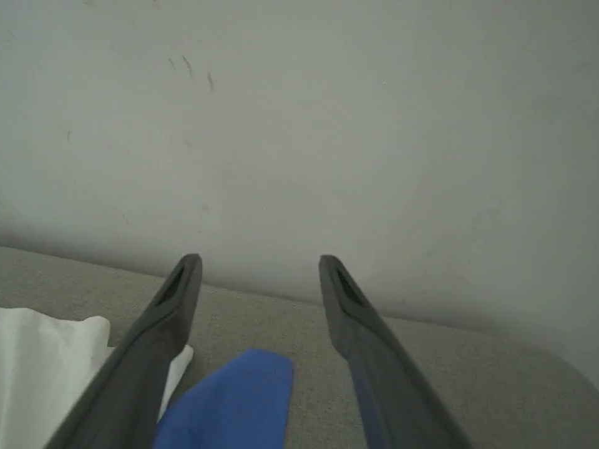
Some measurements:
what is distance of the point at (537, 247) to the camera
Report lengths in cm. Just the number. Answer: 32.3
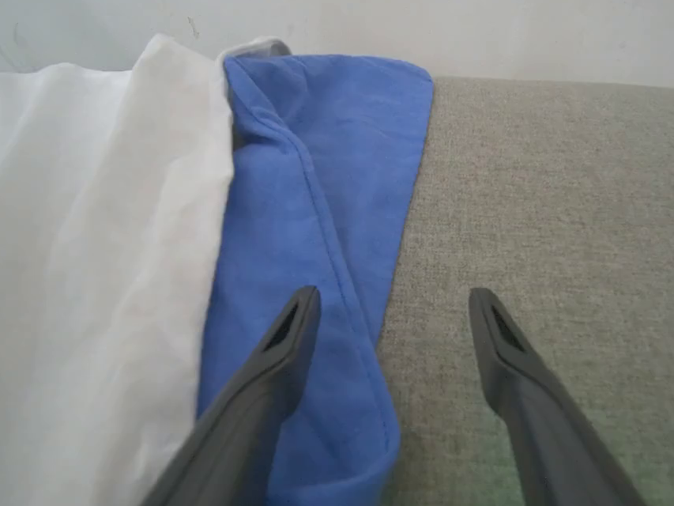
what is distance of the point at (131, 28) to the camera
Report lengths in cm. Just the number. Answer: 43.5
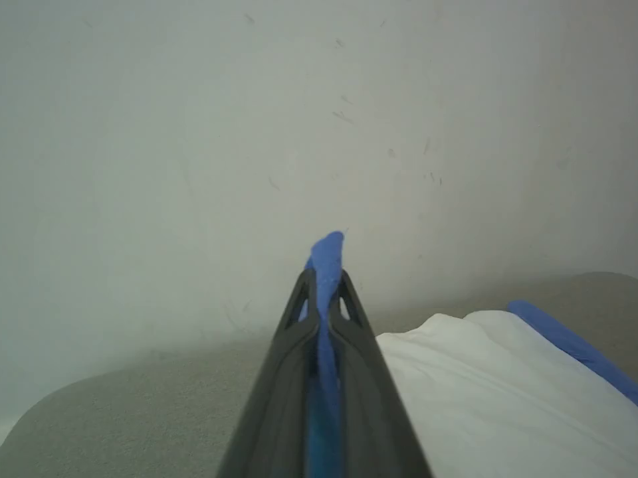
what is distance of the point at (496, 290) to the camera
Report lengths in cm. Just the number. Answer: 71.2
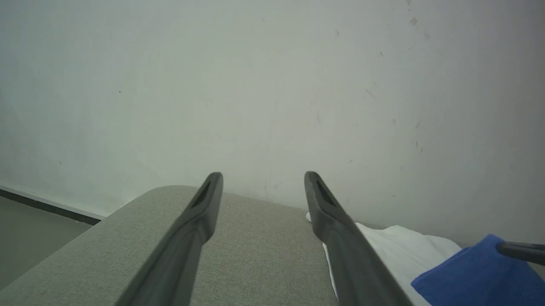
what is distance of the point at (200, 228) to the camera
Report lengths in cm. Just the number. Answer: 7.5
